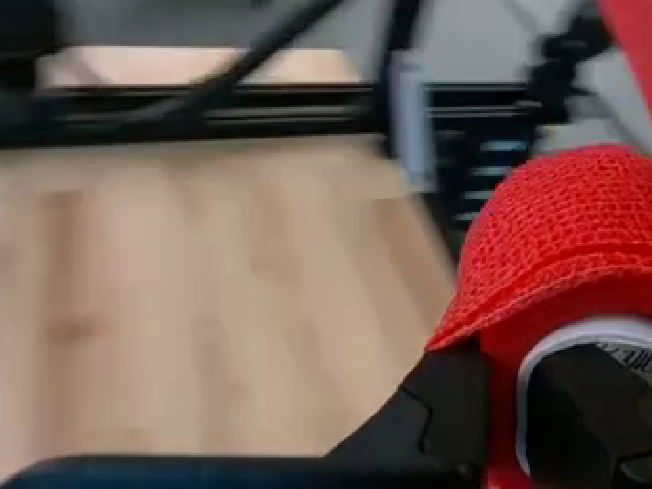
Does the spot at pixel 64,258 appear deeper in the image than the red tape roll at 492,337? Yes
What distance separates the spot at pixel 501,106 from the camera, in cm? Roughly 78.4 centimeters
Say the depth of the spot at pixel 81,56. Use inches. Roughly 28.2 inches
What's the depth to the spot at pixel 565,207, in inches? Roughly 3.9 inches
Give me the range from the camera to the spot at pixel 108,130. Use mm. Roughly 642 millimeters
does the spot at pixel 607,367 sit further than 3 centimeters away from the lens Yes
